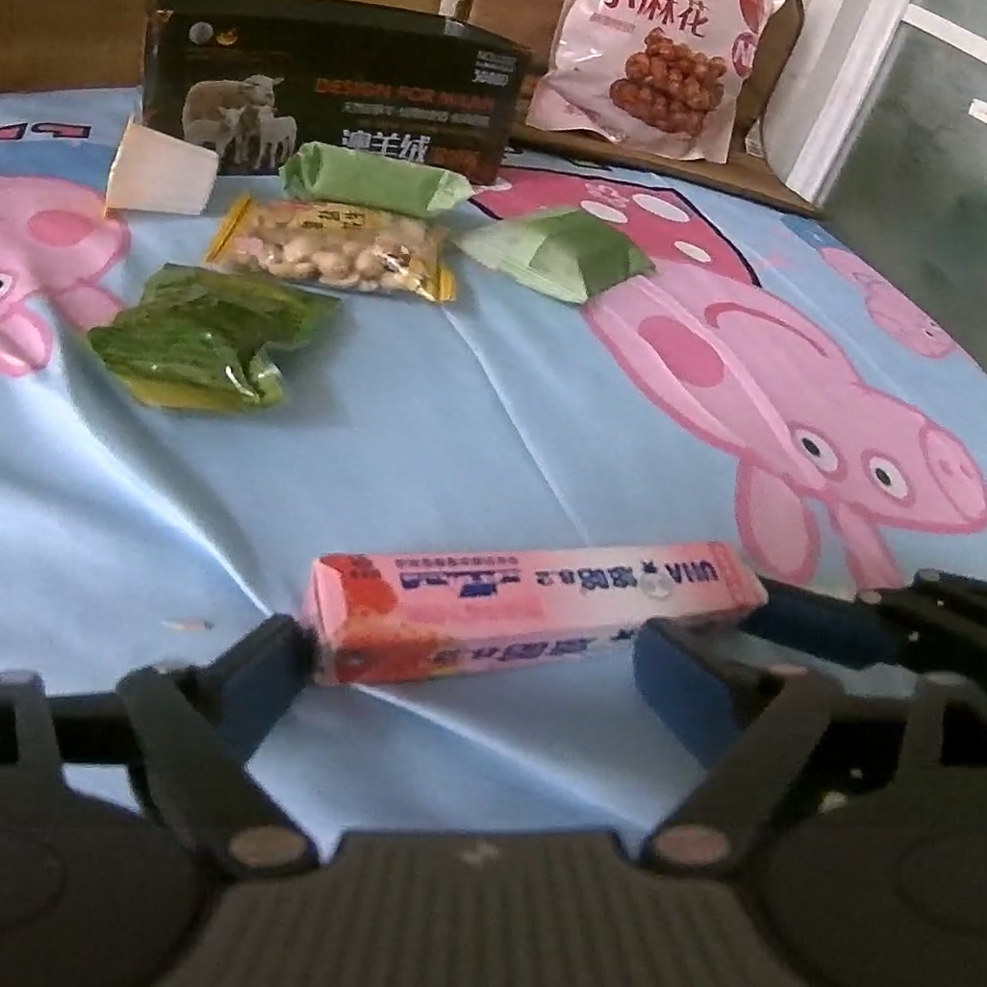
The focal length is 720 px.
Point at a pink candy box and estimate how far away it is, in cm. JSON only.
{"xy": [390, 618], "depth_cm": 14.7}
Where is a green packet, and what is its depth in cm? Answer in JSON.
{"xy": [336, 174], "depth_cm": 27.0}
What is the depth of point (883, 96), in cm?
57.4
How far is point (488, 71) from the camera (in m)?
0.340
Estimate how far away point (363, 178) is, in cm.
27.2
